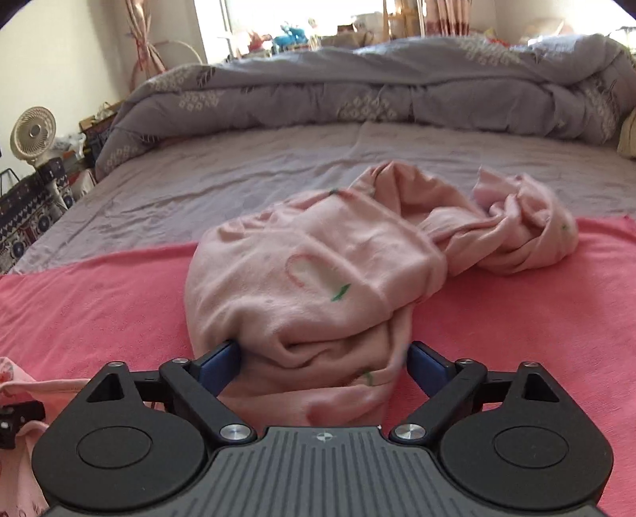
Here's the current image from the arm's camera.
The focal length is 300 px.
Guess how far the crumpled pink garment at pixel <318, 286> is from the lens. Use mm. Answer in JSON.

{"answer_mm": 141}

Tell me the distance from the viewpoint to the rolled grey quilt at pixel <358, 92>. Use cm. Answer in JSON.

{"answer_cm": 59.9}

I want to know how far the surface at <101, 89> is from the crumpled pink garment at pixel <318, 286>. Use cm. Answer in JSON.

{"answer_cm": 282.4}

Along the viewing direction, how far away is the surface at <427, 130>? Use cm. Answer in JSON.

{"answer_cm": 57.8}

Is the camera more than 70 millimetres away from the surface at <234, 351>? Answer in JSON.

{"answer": true}

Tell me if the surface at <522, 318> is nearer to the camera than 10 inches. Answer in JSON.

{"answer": true}

